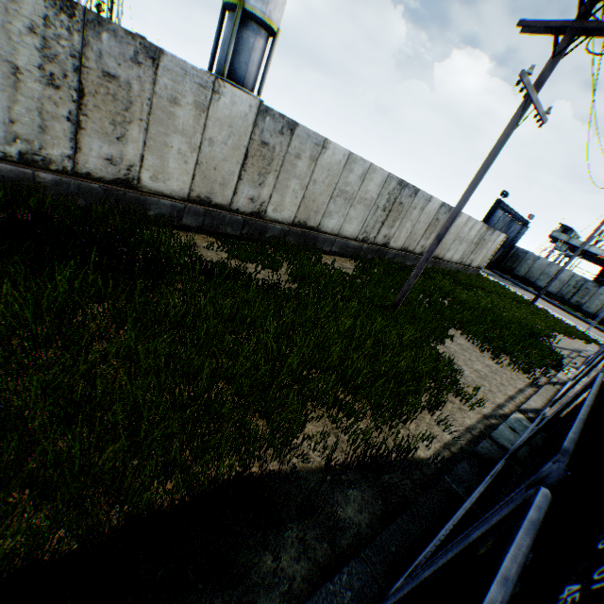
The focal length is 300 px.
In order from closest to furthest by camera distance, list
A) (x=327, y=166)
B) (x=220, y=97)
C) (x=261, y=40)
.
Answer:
(x=220, y=97) → (x=327, y=166) → (x=261, y=40)

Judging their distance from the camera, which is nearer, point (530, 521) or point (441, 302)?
point (530, 521)

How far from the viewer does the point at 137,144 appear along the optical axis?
6816mm

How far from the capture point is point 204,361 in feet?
13.5

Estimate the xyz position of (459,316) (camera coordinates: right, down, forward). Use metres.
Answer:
(5.76, 0.54, 11.08)

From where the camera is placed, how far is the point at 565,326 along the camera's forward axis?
1998cm

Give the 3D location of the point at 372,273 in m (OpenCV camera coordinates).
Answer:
(2.71, -1.11, 11.65)

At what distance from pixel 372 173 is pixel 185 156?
22.5 feet

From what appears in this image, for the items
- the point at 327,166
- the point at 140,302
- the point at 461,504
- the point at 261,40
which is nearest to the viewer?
the point at 461,504

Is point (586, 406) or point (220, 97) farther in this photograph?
point (220, 97)

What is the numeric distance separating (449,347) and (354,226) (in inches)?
239

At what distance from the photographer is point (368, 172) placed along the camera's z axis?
11211mm

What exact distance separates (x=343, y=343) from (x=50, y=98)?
7.27m

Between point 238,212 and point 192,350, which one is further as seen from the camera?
point 238,212

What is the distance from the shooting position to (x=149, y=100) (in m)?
6.48

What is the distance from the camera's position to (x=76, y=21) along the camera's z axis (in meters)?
5.30

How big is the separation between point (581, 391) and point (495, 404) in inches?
133

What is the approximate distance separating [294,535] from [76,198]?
7737 mm

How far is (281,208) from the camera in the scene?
9984mm

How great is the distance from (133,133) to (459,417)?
9221mm

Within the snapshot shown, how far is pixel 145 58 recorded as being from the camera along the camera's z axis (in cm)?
607

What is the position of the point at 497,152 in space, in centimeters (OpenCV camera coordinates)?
(462, -353, 713)

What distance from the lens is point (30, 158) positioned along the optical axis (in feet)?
19.6
